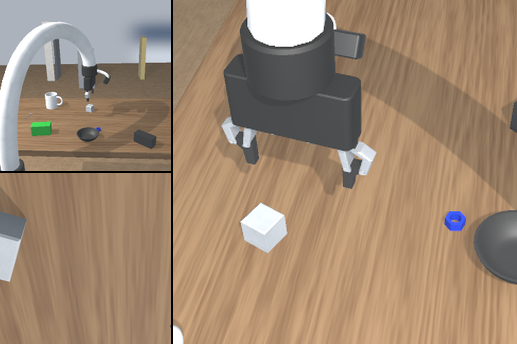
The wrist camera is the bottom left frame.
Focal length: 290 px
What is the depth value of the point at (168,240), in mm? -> around 207 millimeters
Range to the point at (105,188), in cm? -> around 18.5 centimeters
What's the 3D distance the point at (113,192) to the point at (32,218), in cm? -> around 5.6 centimeters
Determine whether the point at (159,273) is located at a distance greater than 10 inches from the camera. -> nope
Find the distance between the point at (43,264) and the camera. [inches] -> around 8.3 inches
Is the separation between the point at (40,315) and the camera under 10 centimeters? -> nope
